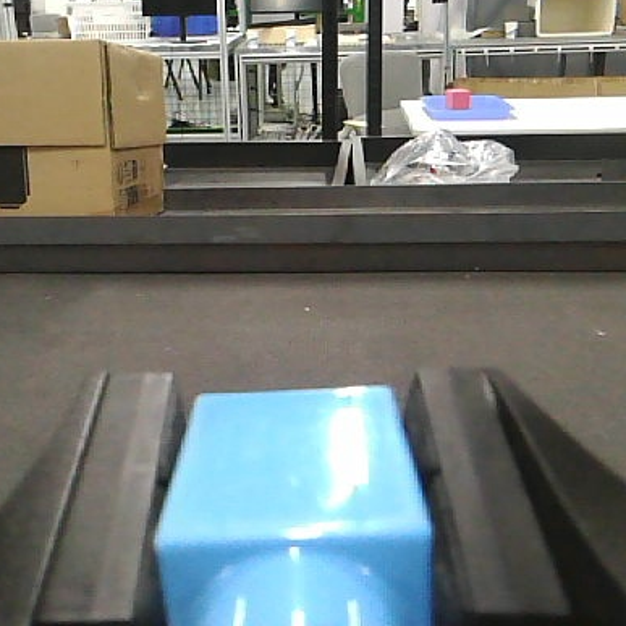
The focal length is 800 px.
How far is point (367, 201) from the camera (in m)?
1.180
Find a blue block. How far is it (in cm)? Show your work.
Pixel: (295, 495)
Opposite edges: (164, 505), (427, 505)
Size in pixels = 427 − 164 = 263 px
Real size ≈ 2.7 cm
Distance from the camera = focal length × real size / size in pixels = 800 × 2.7 / 263 = 8.2 cm
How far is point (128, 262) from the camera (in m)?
0.999
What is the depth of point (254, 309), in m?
0.885
